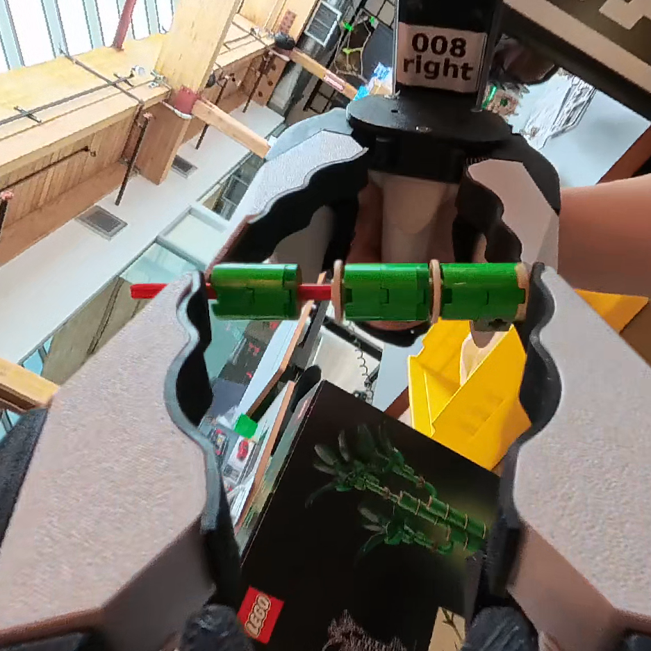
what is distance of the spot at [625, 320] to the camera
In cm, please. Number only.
54.6
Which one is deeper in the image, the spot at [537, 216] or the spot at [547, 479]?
spot at [537, 216]
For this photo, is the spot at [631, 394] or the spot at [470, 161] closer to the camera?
spot at [631, 394]
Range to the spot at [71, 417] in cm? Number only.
9.1
